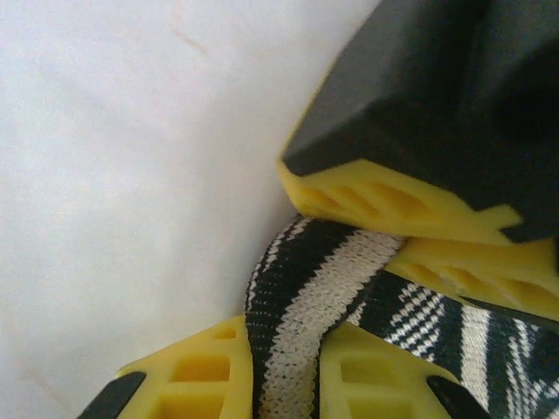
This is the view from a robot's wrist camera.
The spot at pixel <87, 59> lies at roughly 8.7 centimetres from the camera.
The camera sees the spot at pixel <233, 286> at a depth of 9.7 centimetres.
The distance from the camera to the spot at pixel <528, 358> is 13.0 centimetres.
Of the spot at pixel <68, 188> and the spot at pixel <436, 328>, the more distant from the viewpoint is the spot at pixel <436, 328>.
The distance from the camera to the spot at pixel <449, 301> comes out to 11.7 centimetres.
